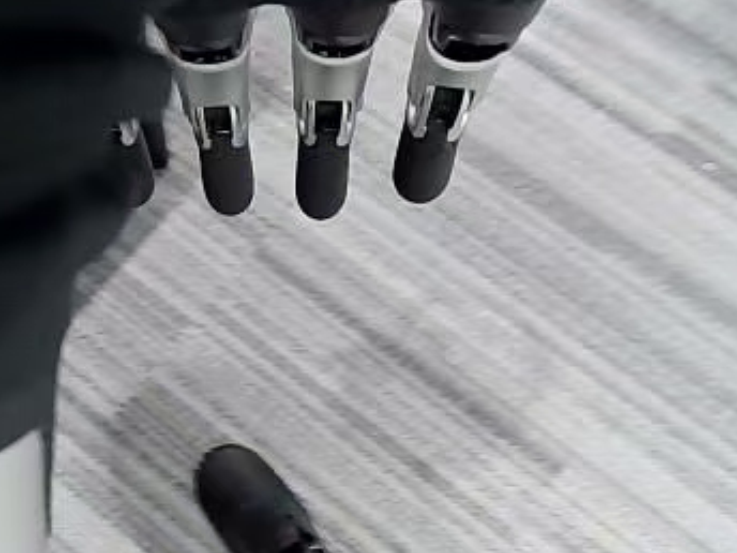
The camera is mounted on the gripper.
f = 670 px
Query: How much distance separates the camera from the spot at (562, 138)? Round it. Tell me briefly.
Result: The spot at (562, 138) is at a depth of 26 inches.
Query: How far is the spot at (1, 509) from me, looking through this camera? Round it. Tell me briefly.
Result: The spot at (1, 509) is at a depth of 3 inches.
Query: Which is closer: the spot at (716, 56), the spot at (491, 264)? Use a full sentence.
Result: Comparing how far the spot at (716, 56) and the spot at (491, 264) are from the camera, the nearer is the spot at (491, 264).
